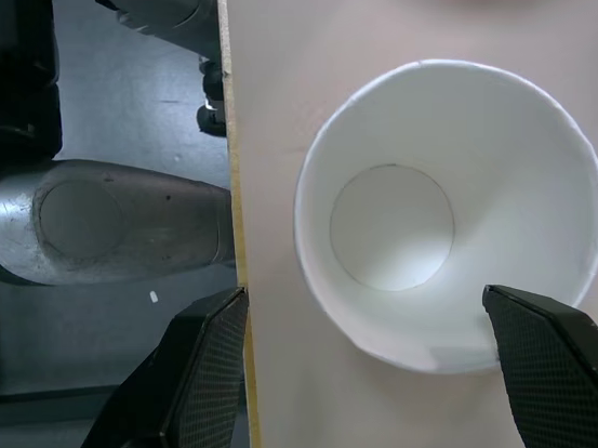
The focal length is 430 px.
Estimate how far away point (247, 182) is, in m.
0.187
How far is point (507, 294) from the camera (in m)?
0.096
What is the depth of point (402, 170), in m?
0.186
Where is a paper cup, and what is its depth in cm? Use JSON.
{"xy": [452, 181], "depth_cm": 17.1}
